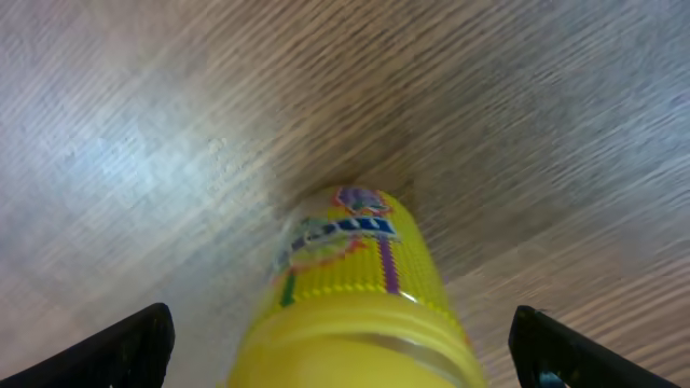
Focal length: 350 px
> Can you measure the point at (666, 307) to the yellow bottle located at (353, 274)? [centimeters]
16.8 cm
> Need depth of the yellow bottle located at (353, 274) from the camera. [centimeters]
8.3 cm
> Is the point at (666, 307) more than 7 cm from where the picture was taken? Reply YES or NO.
YES
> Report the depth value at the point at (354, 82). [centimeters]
12.8 cm
